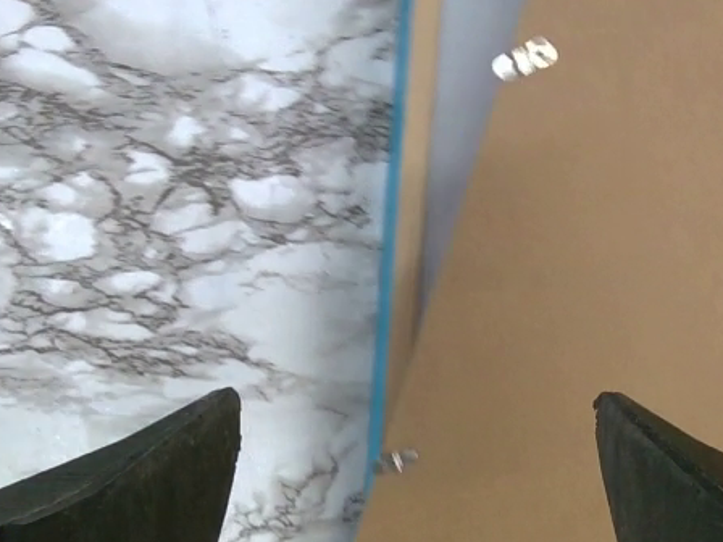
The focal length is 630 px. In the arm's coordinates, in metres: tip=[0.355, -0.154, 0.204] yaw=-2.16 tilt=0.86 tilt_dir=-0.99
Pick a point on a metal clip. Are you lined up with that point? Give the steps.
Metal clip: pixel (392, 462)
Going straight down, the gripper lands at: (278, 330)
Error right in the image ≈ 0.036 m
Error up in the image ≈ -0.053 m
Image right, in the arm's axes = (cos(yaw), sin(yaw)) = (cos(-2.16), sin(-2.16)) = (-0.556, -0.831)
Image up, in the arm's axes = (-sin(yaw), cos(yaw)) = (0.831, -0.556)
Move = error right × image right + error up × image up = 0.036 × (-0.556, -0.831) + (-0.053) × (0.831, -0.556) = (-0.064, 0.000) m
New position = tip + move = (0.355, -0.154) + (-0.064, 0.000) = (0.291, -0.154) m
Length of the move = √((-0.064)² + 0.000²) = 0.064 m
Lined up (within 0.02 m)? 0.064 ≥ 0.02, so no
